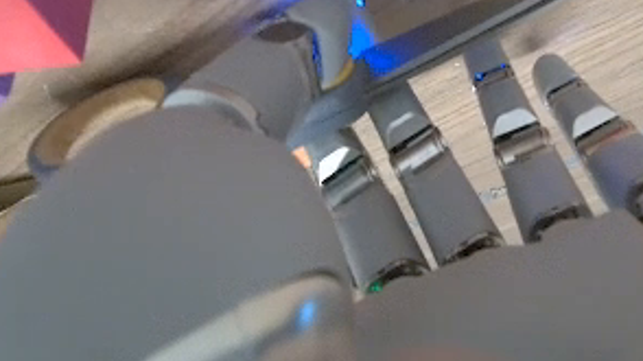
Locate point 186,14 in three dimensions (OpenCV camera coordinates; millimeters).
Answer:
(-40, -48, 158)

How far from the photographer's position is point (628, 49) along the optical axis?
19.5 cm

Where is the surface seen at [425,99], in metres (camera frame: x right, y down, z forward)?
(0.049, -0.035, 0.219)

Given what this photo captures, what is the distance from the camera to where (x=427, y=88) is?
211 millimetres

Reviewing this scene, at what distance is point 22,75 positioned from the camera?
178 mm

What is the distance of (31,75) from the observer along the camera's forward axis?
178 mm

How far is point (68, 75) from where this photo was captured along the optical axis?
0.589 feet

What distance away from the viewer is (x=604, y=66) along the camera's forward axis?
20.6 centimetres

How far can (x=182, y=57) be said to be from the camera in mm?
176

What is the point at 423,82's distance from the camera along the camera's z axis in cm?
20.5
